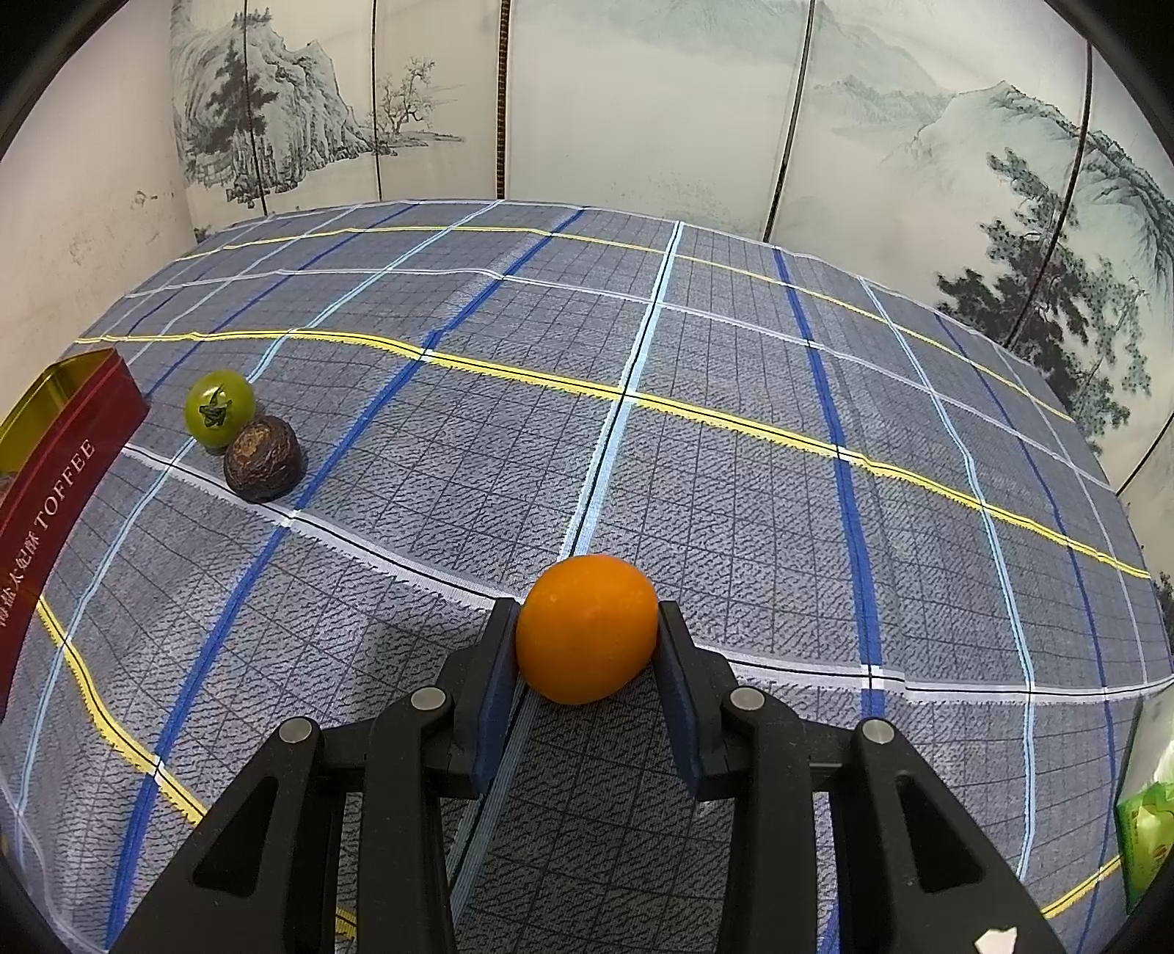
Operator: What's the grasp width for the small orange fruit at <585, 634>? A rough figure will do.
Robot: That'd be about 33 millimetres.
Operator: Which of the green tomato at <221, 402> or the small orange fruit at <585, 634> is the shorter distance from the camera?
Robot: Should be the small orange fruit.
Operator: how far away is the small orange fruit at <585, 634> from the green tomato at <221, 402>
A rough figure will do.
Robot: Roughly 181 millimetres.
